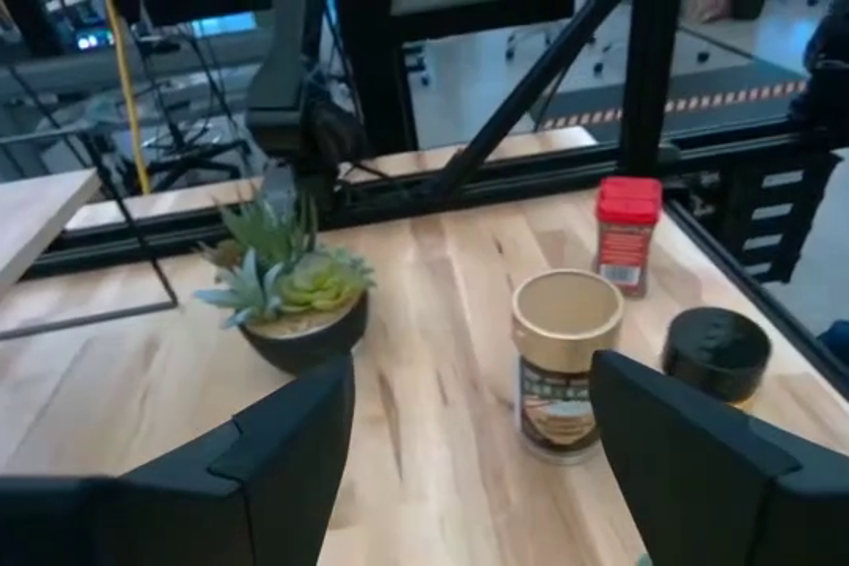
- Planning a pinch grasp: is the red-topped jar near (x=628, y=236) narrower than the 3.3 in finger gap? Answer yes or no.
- yes
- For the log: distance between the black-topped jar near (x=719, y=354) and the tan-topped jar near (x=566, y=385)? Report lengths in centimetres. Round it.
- Roughly 8 cm.
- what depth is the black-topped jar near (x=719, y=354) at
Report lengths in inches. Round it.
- Depth: 9 in.
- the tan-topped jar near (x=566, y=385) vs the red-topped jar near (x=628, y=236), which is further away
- The red-topped jar, by depth.
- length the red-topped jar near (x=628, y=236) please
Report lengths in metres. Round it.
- Around 0.10 m long.
